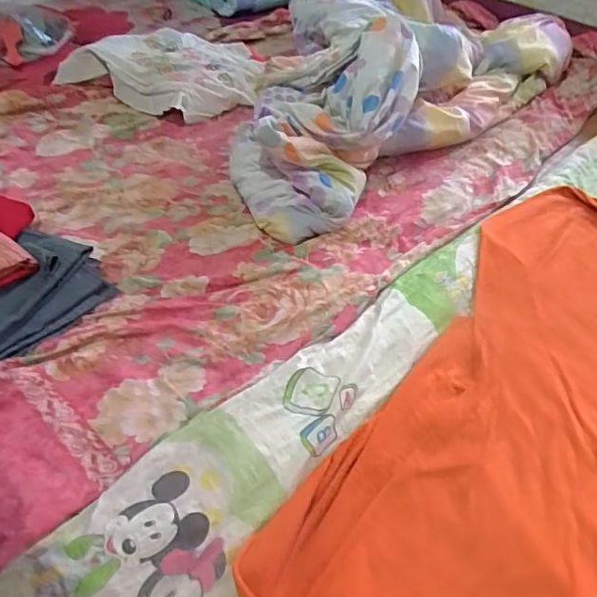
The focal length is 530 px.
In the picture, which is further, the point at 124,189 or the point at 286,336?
the point at 124,189

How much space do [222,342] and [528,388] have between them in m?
0.47

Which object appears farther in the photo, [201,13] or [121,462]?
[201,13]

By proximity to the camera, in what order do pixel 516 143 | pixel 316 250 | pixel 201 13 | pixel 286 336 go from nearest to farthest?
pixel 286 336 → pixel 316 250 → pixel 516 143 → pixel 201 13

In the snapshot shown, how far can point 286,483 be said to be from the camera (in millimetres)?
654

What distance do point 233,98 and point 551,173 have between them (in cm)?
77.0

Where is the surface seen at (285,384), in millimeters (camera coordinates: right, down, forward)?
(-17, 120, 736)

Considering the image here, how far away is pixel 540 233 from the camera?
1.00 metres

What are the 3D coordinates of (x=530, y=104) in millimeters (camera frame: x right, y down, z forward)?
(603, -505, 1358)

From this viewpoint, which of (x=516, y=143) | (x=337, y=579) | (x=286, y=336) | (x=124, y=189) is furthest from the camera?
(x=516, y=143)

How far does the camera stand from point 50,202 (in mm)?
1054

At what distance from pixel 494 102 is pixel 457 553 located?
3.422 ft

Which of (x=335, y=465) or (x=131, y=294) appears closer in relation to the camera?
(x=335, y=465)

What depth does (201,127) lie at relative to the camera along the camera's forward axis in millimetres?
1285

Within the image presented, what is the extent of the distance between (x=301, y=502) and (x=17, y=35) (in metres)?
1.52

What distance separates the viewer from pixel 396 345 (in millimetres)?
810

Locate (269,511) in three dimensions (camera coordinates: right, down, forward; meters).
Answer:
(-0.034, 0.254, 0.631)

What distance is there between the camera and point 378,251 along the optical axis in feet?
3.17

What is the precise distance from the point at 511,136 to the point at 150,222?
0.87 meters

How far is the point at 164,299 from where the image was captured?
86.2cm

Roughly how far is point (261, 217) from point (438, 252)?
1.088 feet

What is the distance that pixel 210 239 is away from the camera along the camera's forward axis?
97.7cm

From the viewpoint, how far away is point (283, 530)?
2.021 feet
